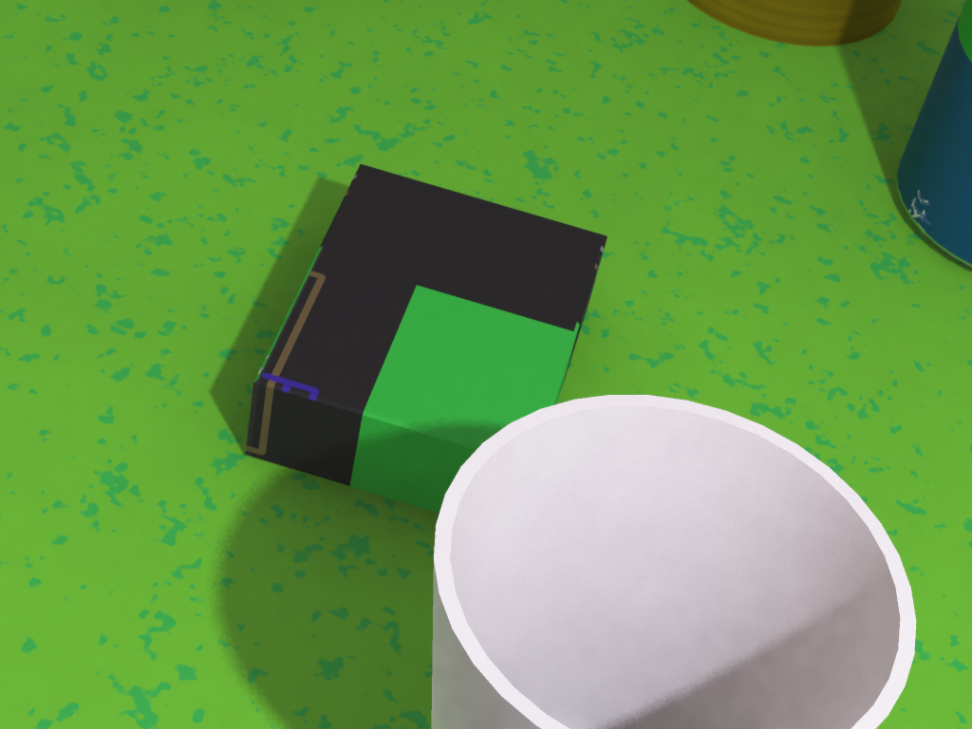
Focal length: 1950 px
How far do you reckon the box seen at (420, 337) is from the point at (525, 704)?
~6.8 inches
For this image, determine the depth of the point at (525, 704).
~13.0 inches
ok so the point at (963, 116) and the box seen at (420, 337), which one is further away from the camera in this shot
The point at (963, 116)
